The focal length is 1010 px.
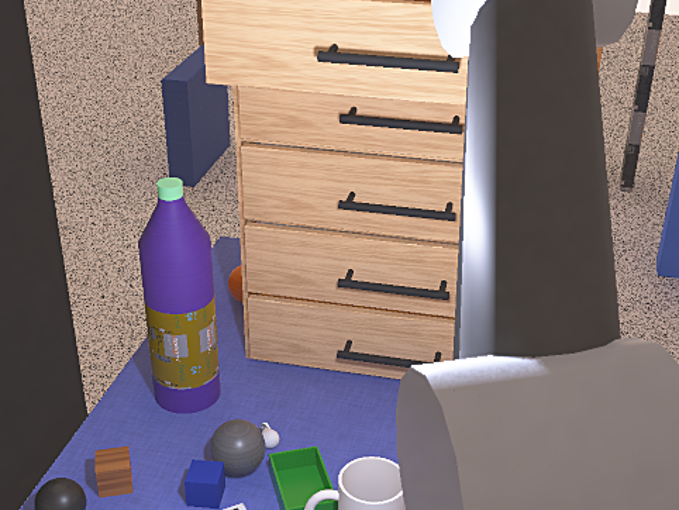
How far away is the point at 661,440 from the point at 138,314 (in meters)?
2.431

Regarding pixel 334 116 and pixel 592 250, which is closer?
pixel 592 250

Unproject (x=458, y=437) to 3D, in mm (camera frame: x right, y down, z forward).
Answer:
(48, 73, 402)

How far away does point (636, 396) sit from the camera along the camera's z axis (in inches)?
16.61

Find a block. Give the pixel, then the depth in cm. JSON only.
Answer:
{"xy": [113, 471], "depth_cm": 115.4}

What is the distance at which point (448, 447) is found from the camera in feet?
1.331

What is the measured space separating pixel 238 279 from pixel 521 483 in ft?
3.700

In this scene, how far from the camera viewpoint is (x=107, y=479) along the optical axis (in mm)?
1158

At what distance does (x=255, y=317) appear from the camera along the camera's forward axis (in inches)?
53.57

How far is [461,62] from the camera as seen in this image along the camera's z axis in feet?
3.328

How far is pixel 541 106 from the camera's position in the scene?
0.546 meters

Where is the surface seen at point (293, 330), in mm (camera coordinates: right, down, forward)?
(-62, 102, 1358)

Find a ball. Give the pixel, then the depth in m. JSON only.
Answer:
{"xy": [238, 447], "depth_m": 1.166}

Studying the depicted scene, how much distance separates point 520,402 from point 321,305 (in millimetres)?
926

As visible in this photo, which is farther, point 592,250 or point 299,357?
point 299,357

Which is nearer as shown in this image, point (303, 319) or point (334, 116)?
point (334, 116)

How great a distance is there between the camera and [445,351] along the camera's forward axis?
4.338 feet

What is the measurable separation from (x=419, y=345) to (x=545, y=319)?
0.874 metres

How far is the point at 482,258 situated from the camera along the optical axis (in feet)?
1.642
